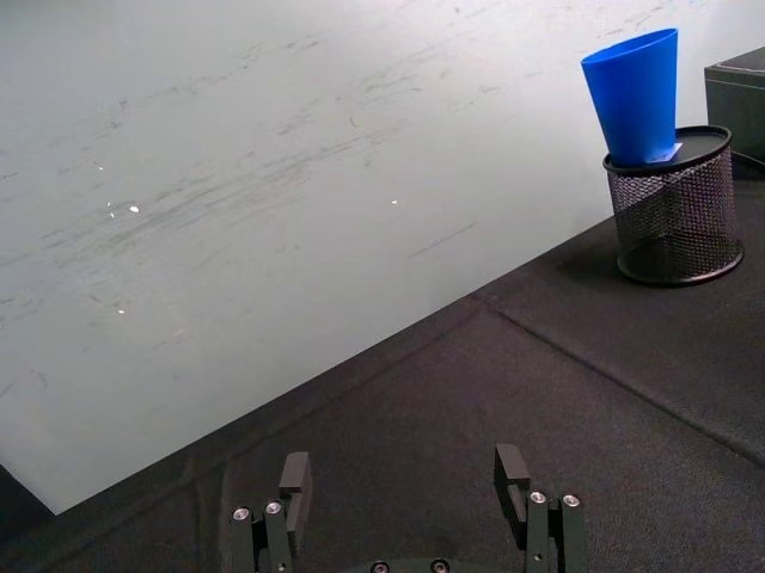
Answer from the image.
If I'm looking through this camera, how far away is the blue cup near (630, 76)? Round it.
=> 32 centimeters
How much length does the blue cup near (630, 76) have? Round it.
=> 9 centimeters
